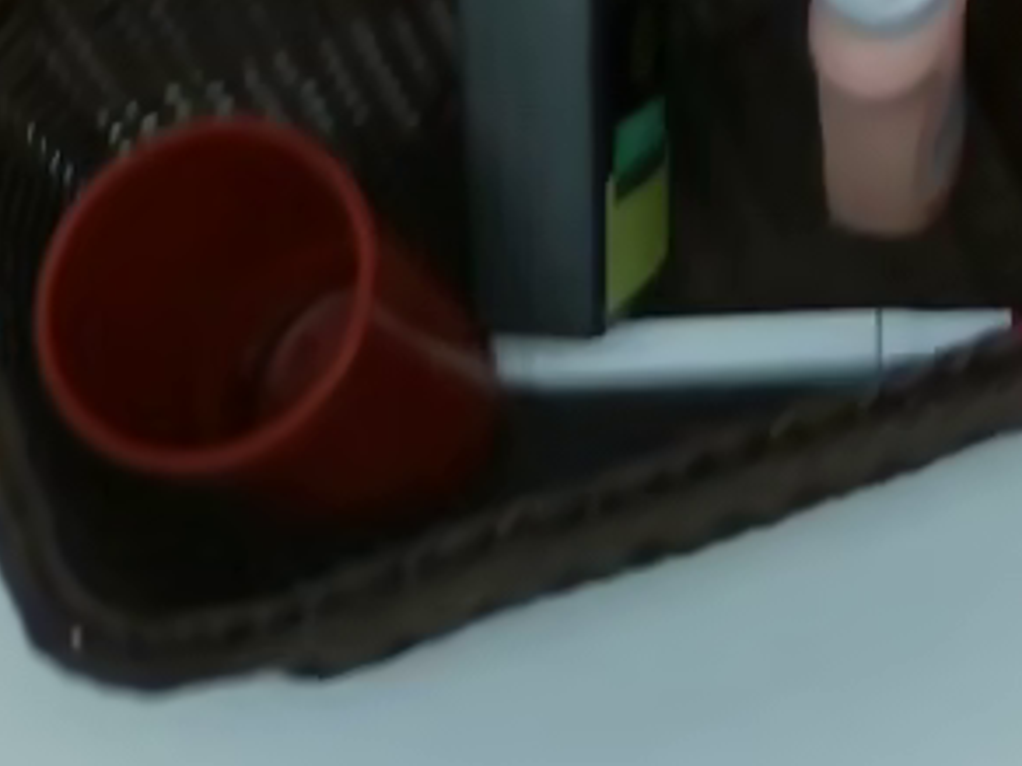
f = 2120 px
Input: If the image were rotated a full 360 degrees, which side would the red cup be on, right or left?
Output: Left.
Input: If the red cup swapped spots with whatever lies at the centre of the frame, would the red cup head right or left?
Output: Right.
